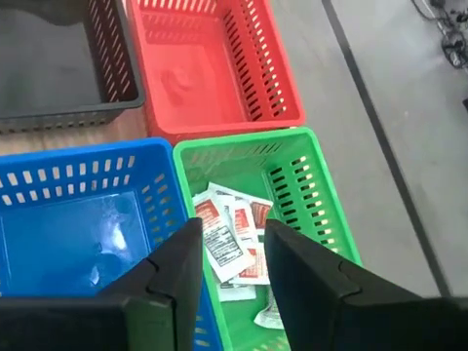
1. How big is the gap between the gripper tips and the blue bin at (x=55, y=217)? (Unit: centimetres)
14.0 centimetres.
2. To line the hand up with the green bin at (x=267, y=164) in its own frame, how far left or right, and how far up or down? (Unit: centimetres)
Right 4.2 centimetres, down 2.7 centimetres.
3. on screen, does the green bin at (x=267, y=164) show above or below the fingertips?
Above.
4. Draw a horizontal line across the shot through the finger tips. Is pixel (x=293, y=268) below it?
Yes.
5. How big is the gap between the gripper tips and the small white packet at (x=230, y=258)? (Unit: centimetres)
11.6 centimetres.
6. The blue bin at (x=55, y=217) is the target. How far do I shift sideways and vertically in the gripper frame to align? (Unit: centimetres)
Left 10.5 centimetres, down 4.0 centimetres.
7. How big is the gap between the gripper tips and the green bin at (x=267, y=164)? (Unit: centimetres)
16.1 centimetres.
